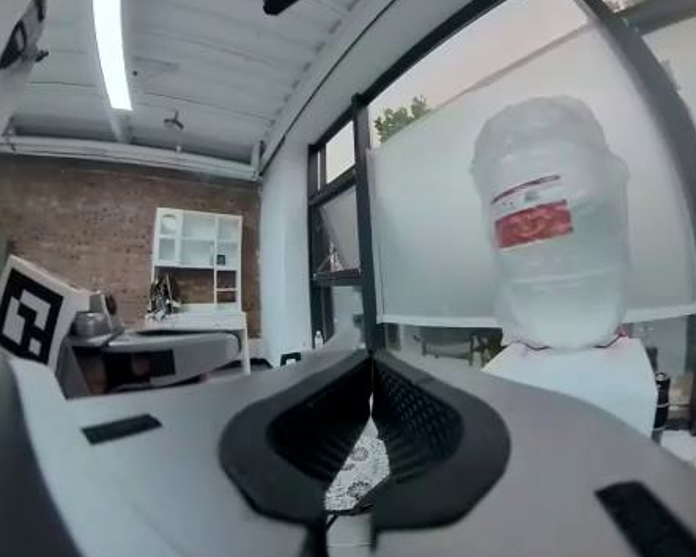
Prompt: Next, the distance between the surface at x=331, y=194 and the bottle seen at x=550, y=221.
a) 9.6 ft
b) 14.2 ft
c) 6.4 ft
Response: c)

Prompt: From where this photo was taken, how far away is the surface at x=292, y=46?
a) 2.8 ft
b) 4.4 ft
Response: b)

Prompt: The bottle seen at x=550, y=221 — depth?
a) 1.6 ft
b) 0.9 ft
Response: b)

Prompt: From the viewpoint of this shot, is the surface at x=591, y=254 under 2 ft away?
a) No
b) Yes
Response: b)

